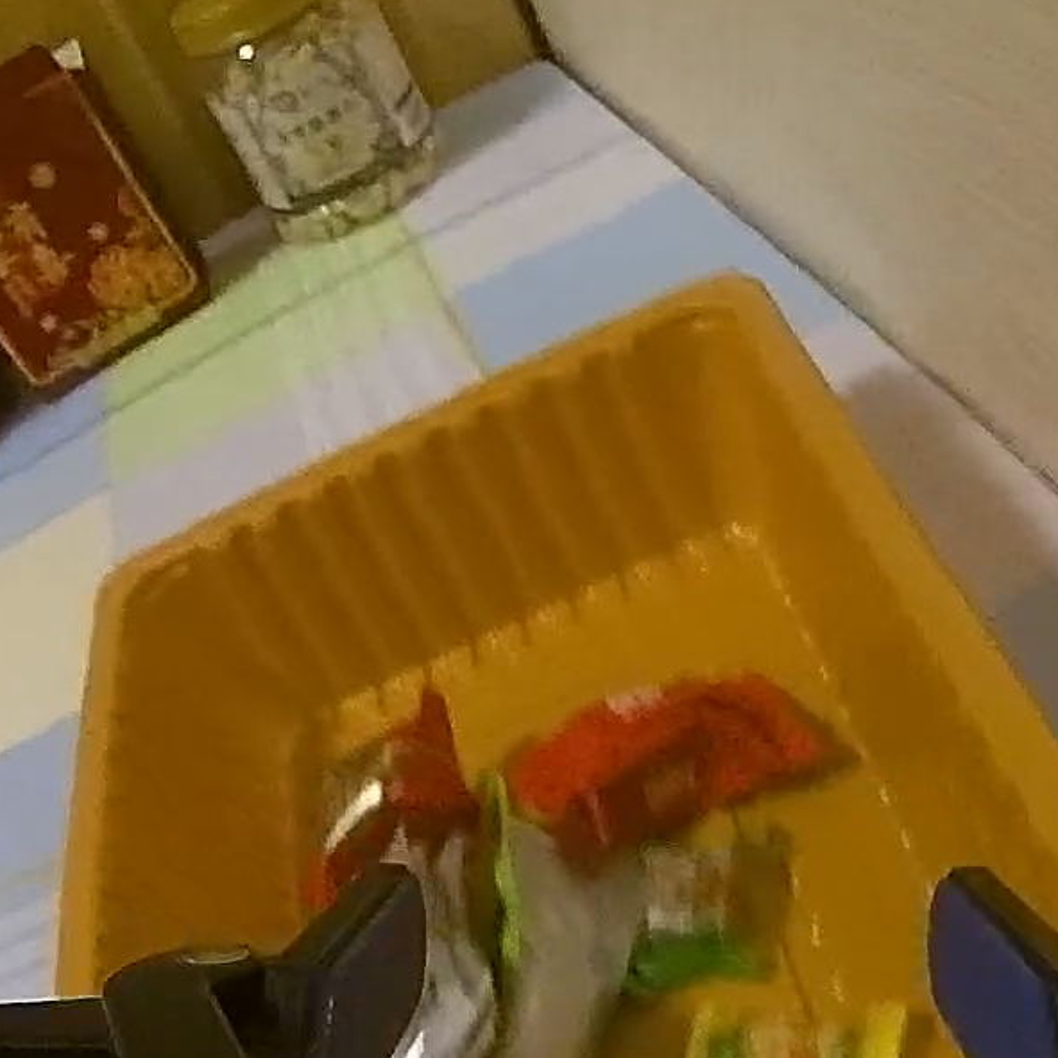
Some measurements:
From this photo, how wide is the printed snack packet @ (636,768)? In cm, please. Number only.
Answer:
3
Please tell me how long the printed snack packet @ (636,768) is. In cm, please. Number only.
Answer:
7
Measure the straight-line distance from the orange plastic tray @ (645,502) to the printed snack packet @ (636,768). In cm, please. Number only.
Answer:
10
